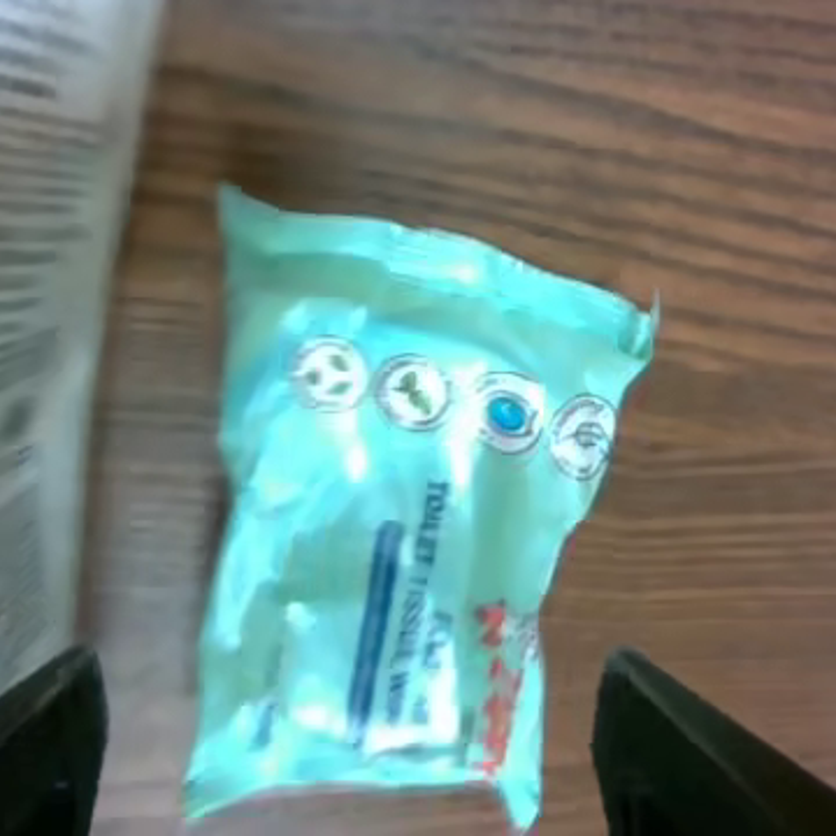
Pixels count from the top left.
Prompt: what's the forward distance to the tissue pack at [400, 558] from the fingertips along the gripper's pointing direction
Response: 0.038 m

